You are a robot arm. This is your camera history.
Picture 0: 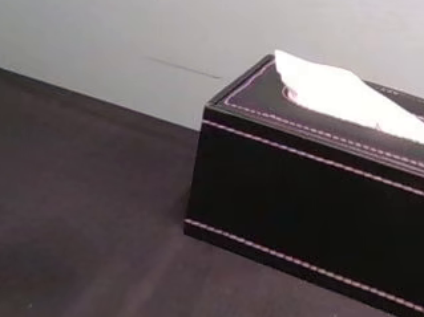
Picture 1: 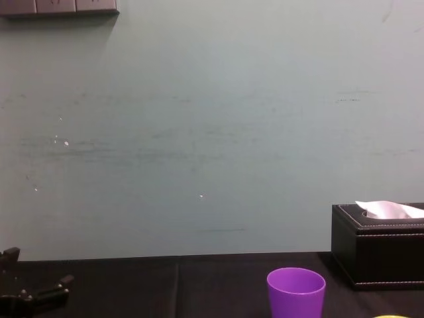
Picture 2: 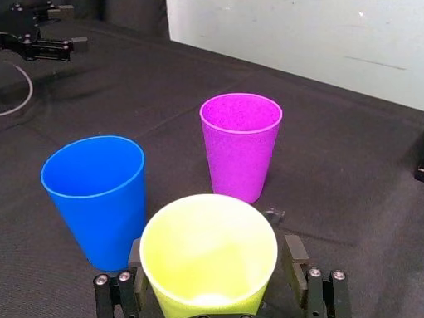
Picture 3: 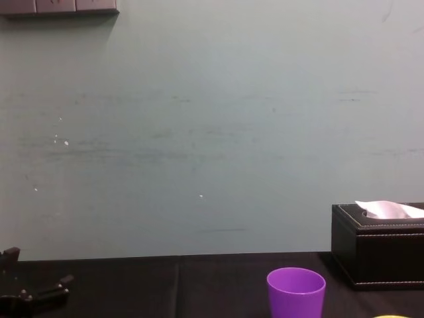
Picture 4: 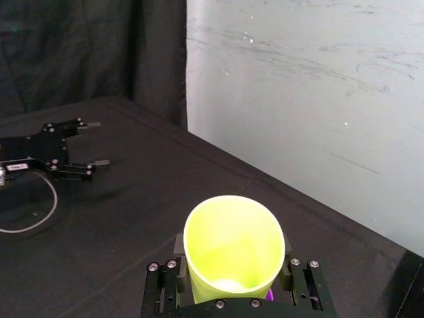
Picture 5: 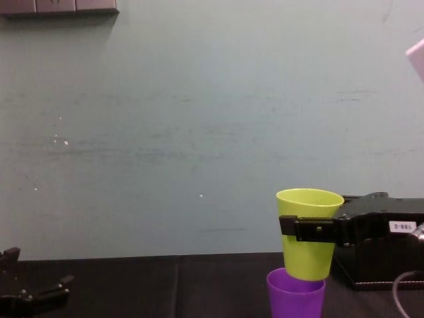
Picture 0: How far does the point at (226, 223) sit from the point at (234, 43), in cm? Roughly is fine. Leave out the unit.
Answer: 43
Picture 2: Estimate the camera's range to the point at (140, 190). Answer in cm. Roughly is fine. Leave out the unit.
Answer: 21
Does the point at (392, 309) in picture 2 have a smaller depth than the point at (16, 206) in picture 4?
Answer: Yes
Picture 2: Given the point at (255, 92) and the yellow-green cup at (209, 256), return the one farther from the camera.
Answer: point at (255, 92)
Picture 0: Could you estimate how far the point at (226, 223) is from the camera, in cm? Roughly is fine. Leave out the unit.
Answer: 33
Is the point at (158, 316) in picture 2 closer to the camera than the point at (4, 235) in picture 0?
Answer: Yes
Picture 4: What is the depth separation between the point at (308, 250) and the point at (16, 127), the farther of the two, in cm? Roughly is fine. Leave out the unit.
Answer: 27
